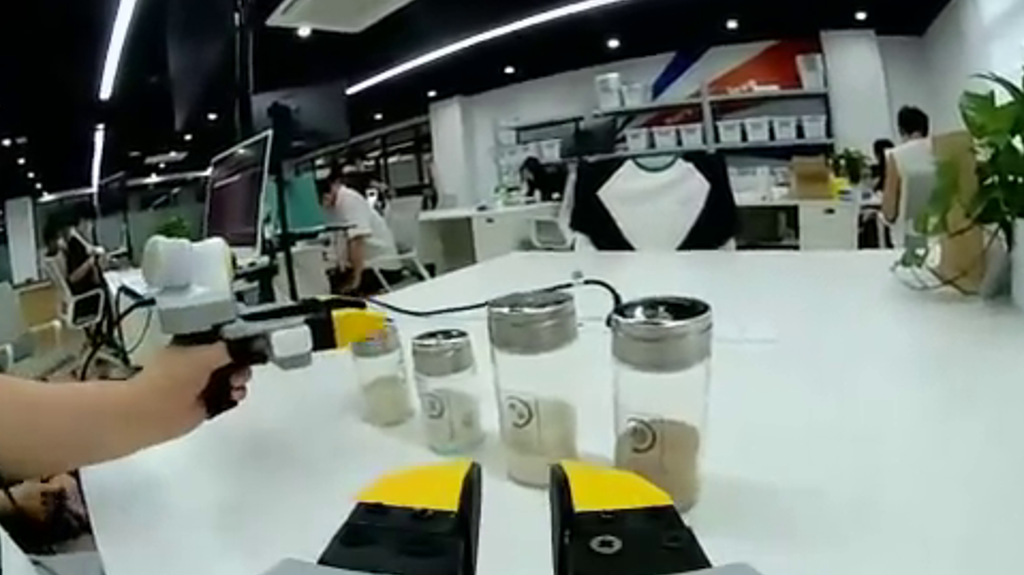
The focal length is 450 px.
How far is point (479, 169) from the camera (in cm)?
592.5
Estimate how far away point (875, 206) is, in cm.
205.8
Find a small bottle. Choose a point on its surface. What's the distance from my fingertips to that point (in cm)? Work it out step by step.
Where the fingertips would meet: pixel (551, 445), depth ≈ 12.8 cm
Small bottle: pixel (445, 362), depth ≈ 31.0 cm
Forward = object depth - fingertip depth = 31.0 - 12.8 = 18.2 cm
Right of the fingertips ≈ -5.9 cm
Down from the fingertips ≈ 1.6 cm
Distance = sqrt(forward^2 + right^2 + down^2) = sqrt(18.2^2 + (-5.9)^2 + 1.6^2) = 19.2 cm
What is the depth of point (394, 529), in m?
0.075
